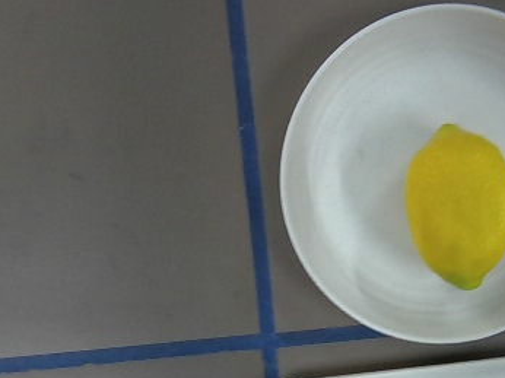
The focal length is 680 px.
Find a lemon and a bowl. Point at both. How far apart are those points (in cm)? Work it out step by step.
Lemon: pixel (460, 187), depth ≈ 37.1 cm
Bowl: pixel (469, 66), depth ≈ 41.5 cm
Gap across the image ≈ 8.1 cm
Depth gap = 41.5 - 37.1 = 4.4 cm
Distance = sqrt(gap across the image^2 + depth gap^2) = sqrt(8.1^2 + 4.4^2) = 9.2 cm
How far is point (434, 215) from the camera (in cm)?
37.8
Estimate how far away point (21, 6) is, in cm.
40.3
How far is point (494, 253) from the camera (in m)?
0.378
